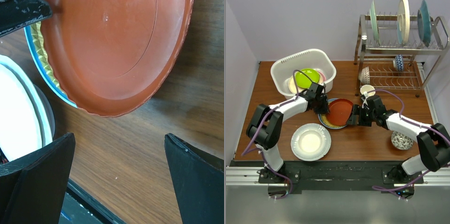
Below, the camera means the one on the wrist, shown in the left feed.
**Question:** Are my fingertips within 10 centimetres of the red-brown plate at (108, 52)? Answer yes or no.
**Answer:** yes

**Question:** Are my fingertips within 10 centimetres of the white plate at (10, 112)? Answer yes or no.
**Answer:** no

